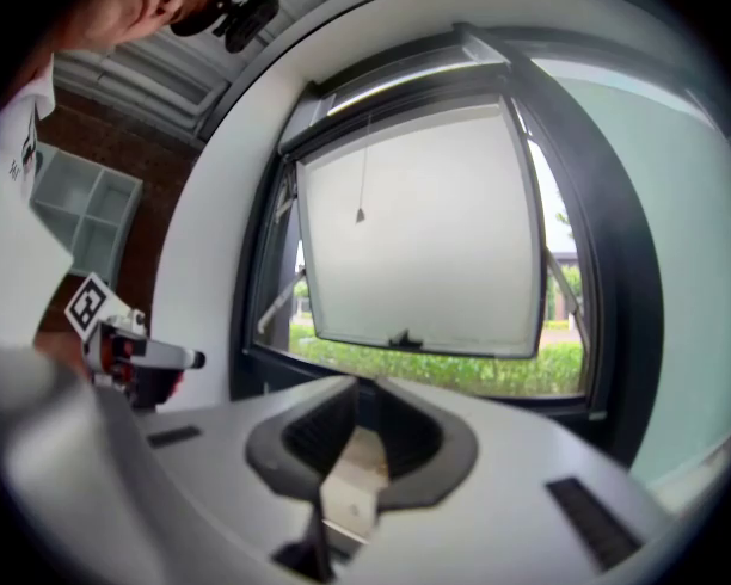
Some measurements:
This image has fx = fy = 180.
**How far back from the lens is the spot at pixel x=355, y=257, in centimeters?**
Roughly 64.1 centimeters from the viewpoint.

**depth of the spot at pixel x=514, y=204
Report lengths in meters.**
I'd say 0.382 meters.

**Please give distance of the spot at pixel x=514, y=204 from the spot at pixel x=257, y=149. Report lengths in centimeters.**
roughly 93.3 centimeters

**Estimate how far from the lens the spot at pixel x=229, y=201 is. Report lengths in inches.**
The spot at pixel x=229, y=201 sits about 19.3 inches away.

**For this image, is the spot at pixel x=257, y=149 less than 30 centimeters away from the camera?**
no

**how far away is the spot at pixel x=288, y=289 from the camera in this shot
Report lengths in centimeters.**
About 65.9 centimeters from the camera.

